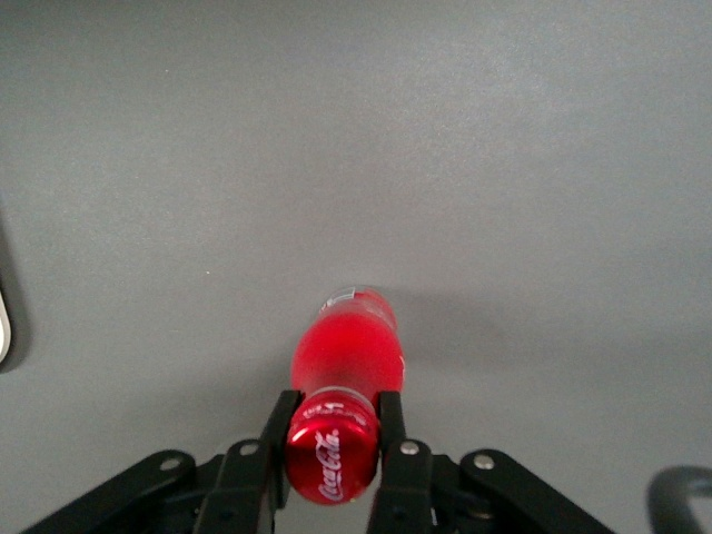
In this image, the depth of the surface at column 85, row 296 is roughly 30.0 centimeters.
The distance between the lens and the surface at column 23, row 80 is 29.0 centimeters.
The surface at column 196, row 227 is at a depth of 29.3 centimeters.
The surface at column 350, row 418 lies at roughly 11.5 centimeters from the camera.
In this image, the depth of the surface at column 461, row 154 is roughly 28.2 centimeters.
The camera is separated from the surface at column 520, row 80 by 27.5 centimeters.
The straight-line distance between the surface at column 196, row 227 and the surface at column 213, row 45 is 12.2 centimeters.
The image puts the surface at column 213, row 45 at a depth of 28.3 centimeters.
